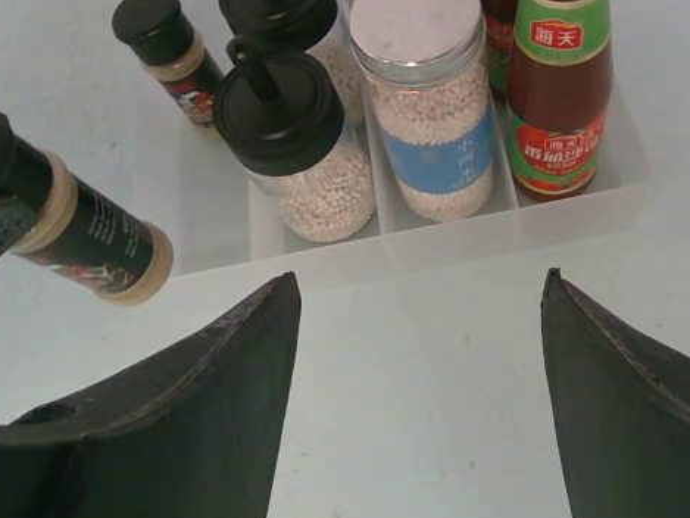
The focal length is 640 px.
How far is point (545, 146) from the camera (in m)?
0.325
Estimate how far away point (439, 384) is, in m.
0.353
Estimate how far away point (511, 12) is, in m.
0.340
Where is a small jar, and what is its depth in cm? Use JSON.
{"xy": [417, 22], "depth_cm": 26.6}
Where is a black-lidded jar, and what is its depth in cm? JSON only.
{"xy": [152, 27], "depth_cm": 35.0}
